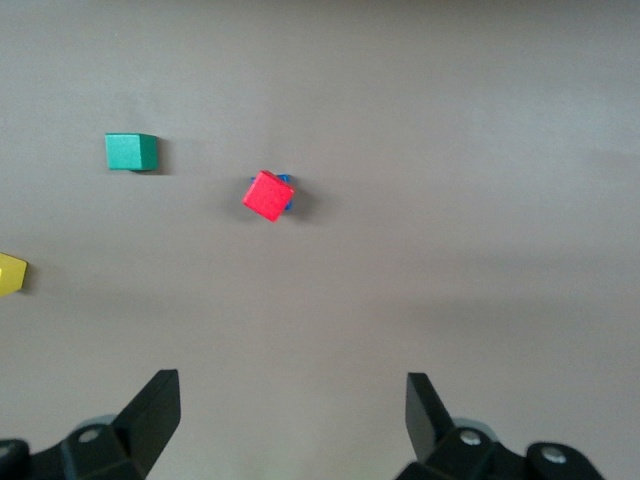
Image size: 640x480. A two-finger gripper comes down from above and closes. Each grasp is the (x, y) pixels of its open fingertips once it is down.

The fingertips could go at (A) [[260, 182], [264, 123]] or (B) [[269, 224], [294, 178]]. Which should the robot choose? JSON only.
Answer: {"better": "B", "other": "finger_hits_object"}

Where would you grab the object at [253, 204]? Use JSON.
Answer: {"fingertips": [[248, 180], [294, 209]]}

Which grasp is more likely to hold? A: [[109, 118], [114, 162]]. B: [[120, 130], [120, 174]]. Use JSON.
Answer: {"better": "B", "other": "finger_hits_object"}

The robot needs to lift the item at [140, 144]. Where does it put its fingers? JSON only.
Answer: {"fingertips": [[132, 129], [134, 176]]}

